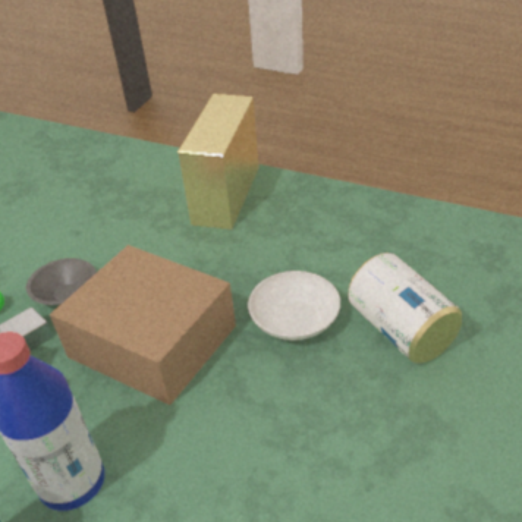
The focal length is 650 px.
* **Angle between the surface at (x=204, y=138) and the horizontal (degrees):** 0
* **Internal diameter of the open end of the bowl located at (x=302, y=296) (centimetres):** 10
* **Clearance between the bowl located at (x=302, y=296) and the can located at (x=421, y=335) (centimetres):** 1
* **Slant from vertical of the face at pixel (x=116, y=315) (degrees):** 90
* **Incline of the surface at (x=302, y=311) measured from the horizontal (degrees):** 1
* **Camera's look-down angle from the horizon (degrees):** 41
